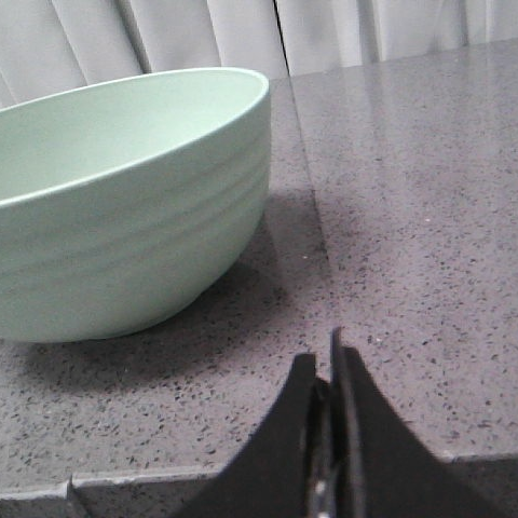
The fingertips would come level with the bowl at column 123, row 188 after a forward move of 8.1 cm.
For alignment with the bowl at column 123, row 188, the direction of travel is left.
